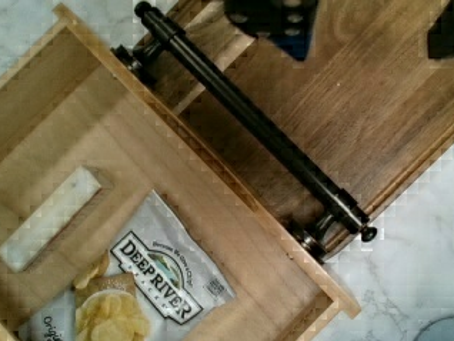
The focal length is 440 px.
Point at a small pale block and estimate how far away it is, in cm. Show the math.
Location: (47, 217)
Edges: (6, 263), (91, 175)
Size in the image = sqrt((91 - 6)**2 + (263 - 175)**2) = 122 px
Actual size ~ 11.4 cm
Depth = focal length * actual size / size in the image = 440 * 11.4 / 122 = 41.1 cm
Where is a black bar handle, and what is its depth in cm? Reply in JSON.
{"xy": [251, 119], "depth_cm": 39.7}
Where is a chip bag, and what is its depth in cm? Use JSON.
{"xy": [152, 274], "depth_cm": 41.4}
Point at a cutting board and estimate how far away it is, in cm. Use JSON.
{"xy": [373, 121], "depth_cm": 46.3}
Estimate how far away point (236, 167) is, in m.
0.469
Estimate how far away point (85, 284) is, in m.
0.415
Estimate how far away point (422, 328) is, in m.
0.454
